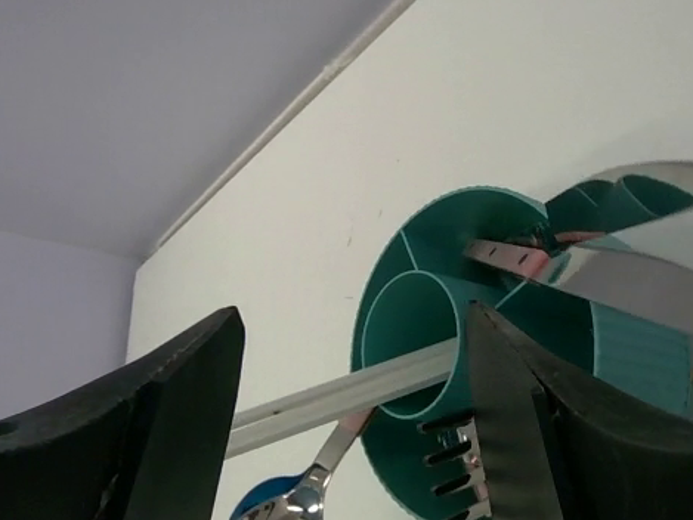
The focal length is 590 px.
(1) What's the camera's distance to the surface at [87, 414]? A rough figure will do.
Solution: From the lens, the surface at [87, 414] is about 82 millimetres away.
(2) distance from camera to the surface at [281, 377]? A rough figure will do.
Solution: The image puts the surface at [281, 377] at a depth of 561 millimetres.
(3) checking depth order, the surface at [444, 337] or the surface at [117, 495] nearer the camera?
Solution: Between the surface at [444, 337] and the surface at [117, 495], the one that comes first in depth is the surface at [117, 495].
